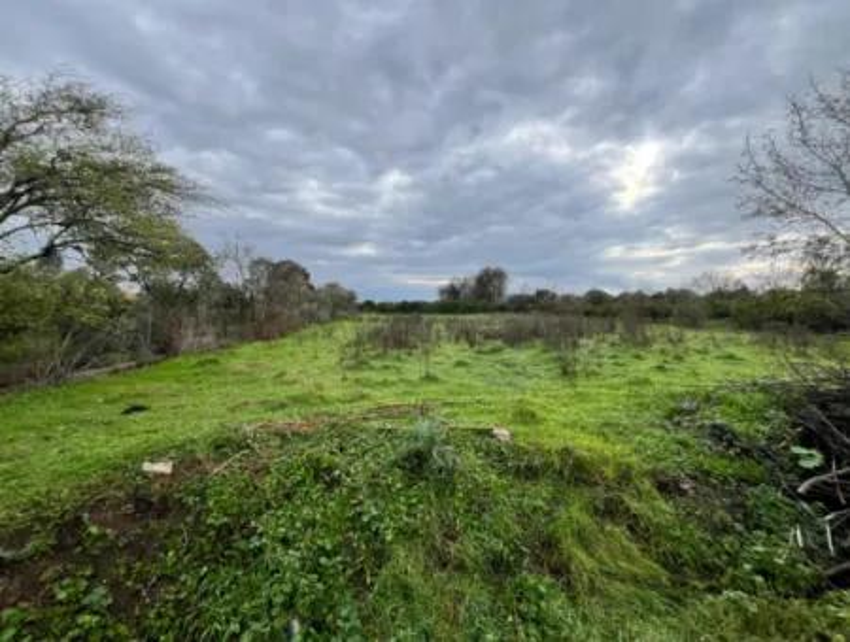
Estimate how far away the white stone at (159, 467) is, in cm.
294.7
